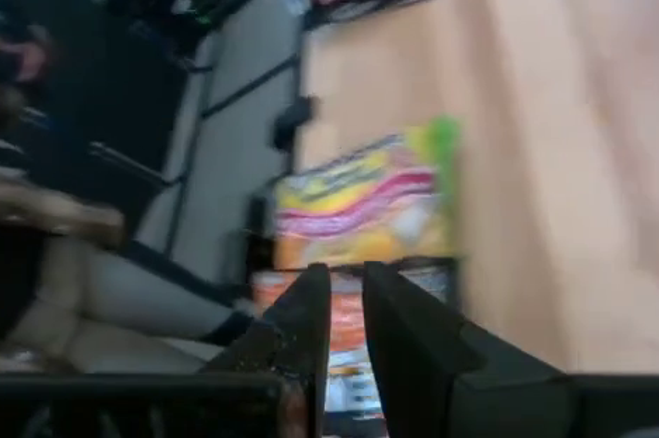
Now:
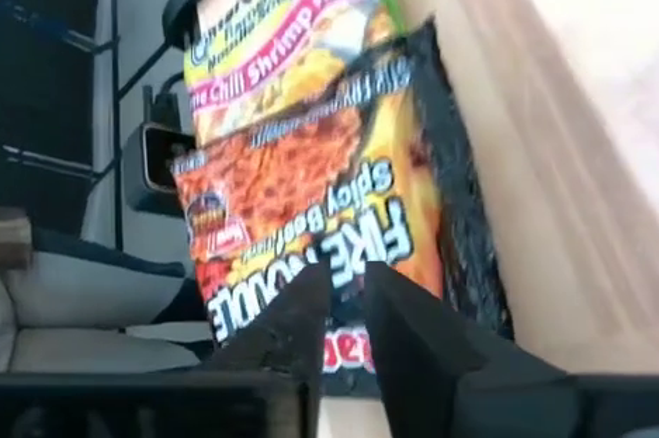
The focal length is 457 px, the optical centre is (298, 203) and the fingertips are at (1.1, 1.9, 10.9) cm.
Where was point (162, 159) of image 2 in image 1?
[249, 263]
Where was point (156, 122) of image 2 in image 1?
[251, 225]
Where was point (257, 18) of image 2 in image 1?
[348, 182]
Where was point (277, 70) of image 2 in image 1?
[353, 229]
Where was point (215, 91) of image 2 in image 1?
[303, 224]
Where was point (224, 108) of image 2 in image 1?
[306, 240]
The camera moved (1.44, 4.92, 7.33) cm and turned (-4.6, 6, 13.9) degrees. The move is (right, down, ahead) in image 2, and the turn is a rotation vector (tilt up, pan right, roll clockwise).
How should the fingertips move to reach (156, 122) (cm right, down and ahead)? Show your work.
Same point in image 1: (251, 225)
Lens distortion: small
Without the rotation = (251, 225) rotated by (4.6, -6, -13.9) degrees = (205, 205)
Parallax in y = 205 - 122 = 83 px
Pixels from centre = 205 - 203 = 2 px
Depth = (focal length · move down - pixels from centre · move ahead) / parallax = (457 · 4.92 - 2 · 7.33) / 83 = (2248.44 - 14.66) / 83 = 2233.78 / 83 = 26.9 cm
Right of the camera = (x - centre x) · depth / focal length = (156 - 298) · 26.9 / 457 = -8.4 cm
Down from the camera = (y - centre y) · depth / focal length = (122 - 203) · 26.9 / 457 = -4.8 cm
Offset = (right, down, depth) - fingertips = (-8.4, -4.8, 26.9) - (1.1, 1.9, 10.9) = (-9.5, -6.7, 16.0) cm
Would closing now pinch that exact spot? no
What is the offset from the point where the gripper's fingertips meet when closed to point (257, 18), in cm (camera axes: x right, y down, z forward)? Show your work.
Same point in image 1: (348, 182)
Lens distortion: small
Without the rotation = (348, 182) rotated by (4.6, -6, -13.9) degrees = (290, 140)
Parallax in y = 140 - 18 = 122 px
Pixels from centre = 140 - 203 = -63 px
Depth = (focal length · move down - pixels from centre · move ahead) / parallax = (457 · 4.92 - (-63) · 7.33) / 122 = (2248.44 - (-461.79)) / 122 = 2710.23 / 122 = 22.2 cm
Right of the camera = (x - centre x) · depth / focal length = (257 - 298) · 22.2 / 457 = -2.0 cm
Down from the camera = (y - centre y) · depth / focal length = (18 - 203) · 22.2 / 457 = -9.0 cm
Offset = (right, down, depth) - fingertips = (-2.0, -9.0, 22.2) - (1.1, 1.9, 10.9) = (-3.1, -10.9, 11.3) cm
Would closing now pinch that exact spot? no
